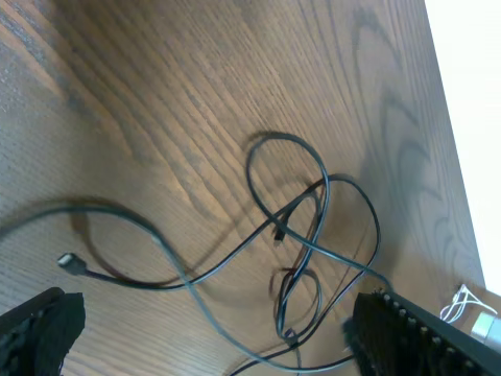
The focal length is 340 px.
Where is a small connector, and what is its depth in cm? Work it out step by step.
Position in the image: (70, 261)
Endpoints: (61, 256), (84, 272)
Size in the image = √((84 - 61)² + (272 - 256)²) = 28 px
Actual size ≈ 2.2 cm
Depth = focal length · actual size / size in the image = 340 · 2.2 / 28 = 26.7 cm
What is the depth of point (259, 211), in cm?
35.3
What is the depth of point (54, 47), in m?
0.207
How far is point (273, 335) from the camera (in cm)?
44.8
